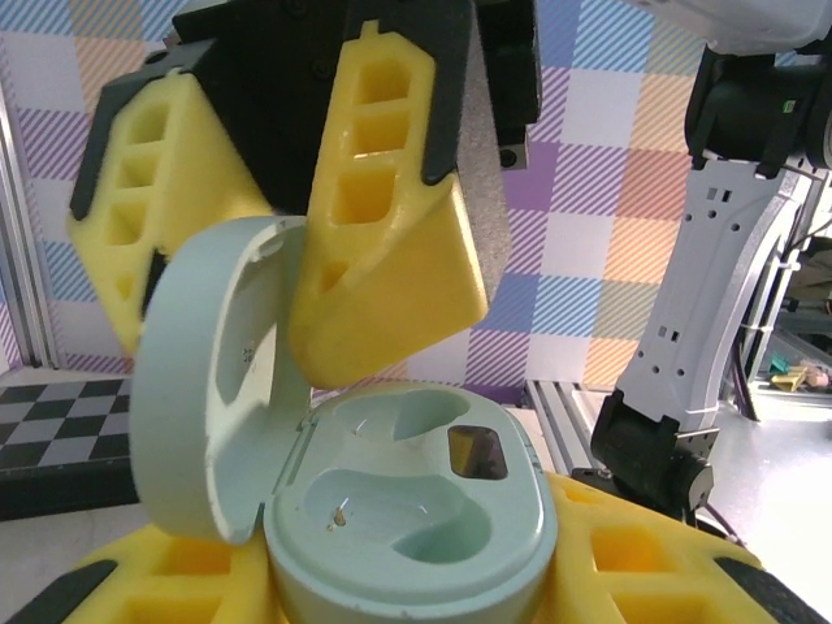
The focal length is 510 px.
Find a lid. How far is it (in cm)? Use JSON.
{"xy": [208, 384], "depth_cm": 5.6}
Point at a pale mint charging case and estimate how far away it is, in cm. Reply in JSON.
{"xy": [416, 514], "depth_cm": 7.0}
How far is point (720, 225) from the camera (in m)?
0.354
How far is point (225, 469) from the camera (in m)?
0.063
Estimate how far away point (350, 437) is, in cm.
8.2
